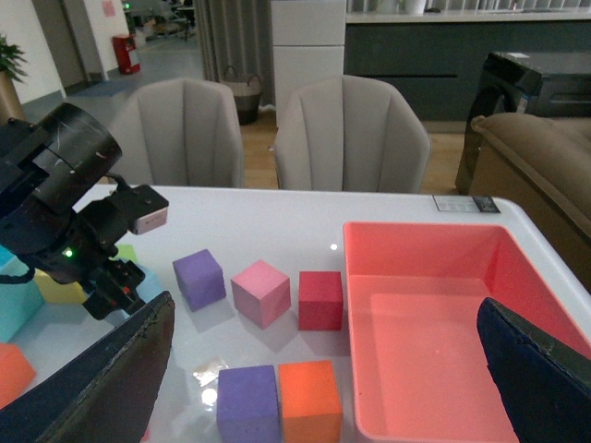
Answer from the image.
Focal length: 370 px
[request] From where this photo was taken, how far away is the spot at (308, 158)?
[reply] 103.8 centimetres
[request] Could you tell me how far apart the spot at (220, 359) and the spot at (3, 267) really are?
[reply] 32.6 centimetres
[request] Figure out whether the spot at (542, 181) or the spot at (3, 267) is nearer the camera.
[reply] the spot at (3, 267)
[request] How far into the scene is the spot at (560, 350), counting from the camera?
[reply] 7.8 centimetres
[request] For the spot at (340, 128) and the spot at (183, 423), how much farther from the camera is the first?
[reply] 60.8 centimetres
